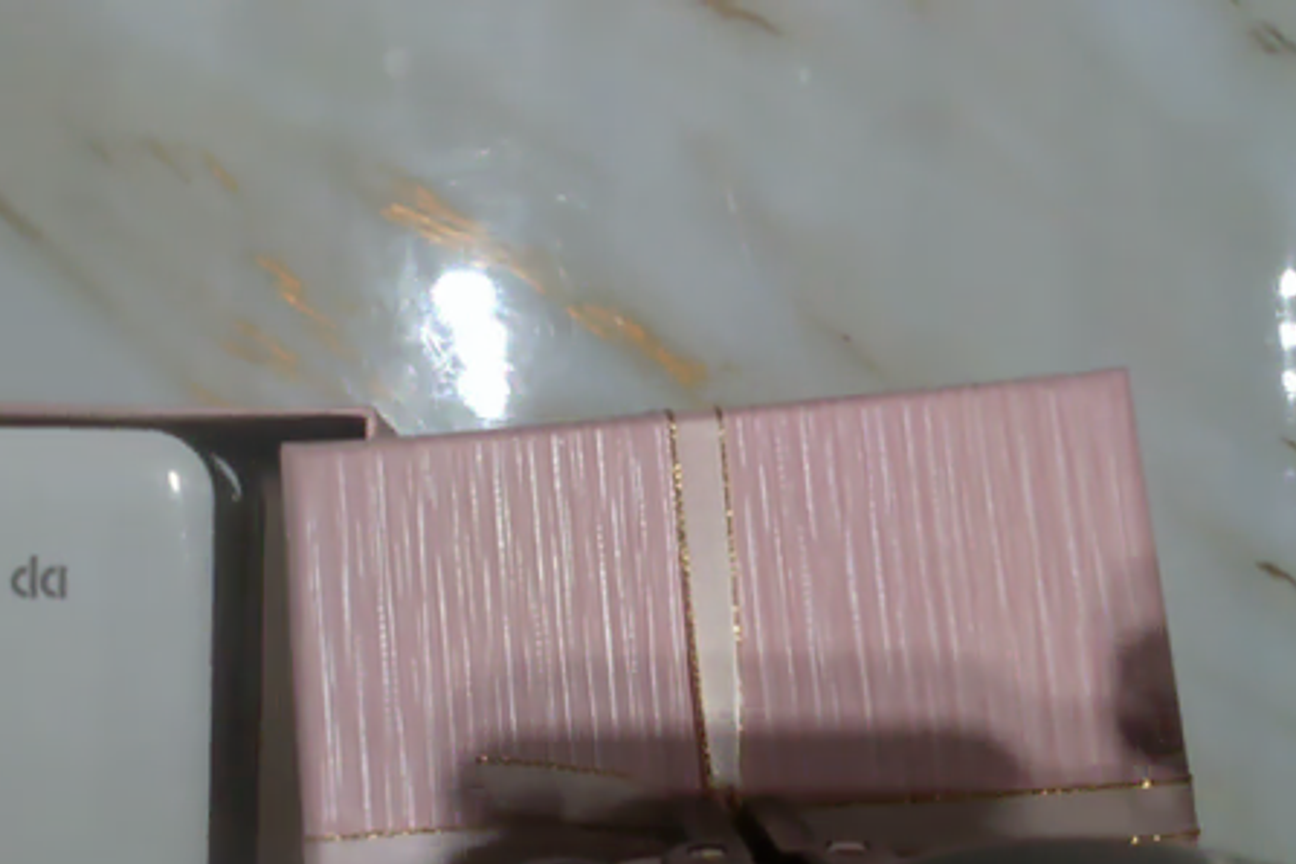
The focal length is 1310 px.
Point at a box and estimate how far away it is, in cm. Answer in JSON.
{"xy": [807, 604], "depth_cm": 17.2}
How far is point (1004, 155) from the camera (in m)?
0.362
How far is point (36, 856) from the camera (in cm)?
28.2
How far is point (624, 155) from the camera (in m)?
0.360
